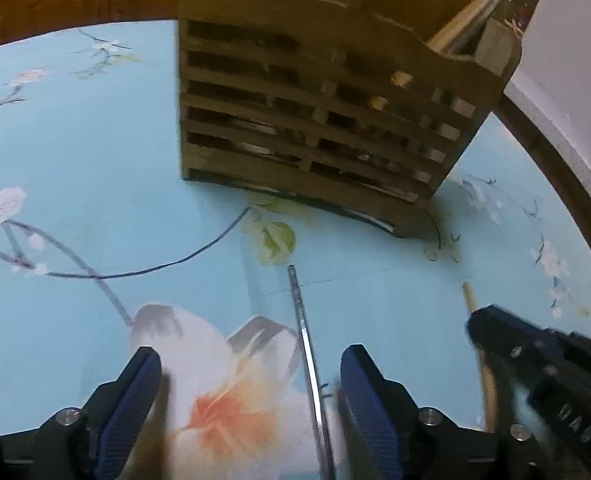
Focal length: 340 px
1. Need depth of the metal chopstick at (310, 370) from the camera. (in centimeters) Leave out the unit.
13.9
2. Distance from camera to point (351, 219) minus distance to point (188, 136): what is it? (in centimeters) Leave out the unit.
3.4
3. I'd like the distance from the camera to the wooden slatted utensil holder at (329, 87). (in centimeters) Leave out the unit.
13.7
4. Is it the case that point (125, 50) is closer to the camera than point (174, 265)?
no
5. I want to know how far point (508, 193) is from the camera. (in centimeters) Leave out the unit.
28.3
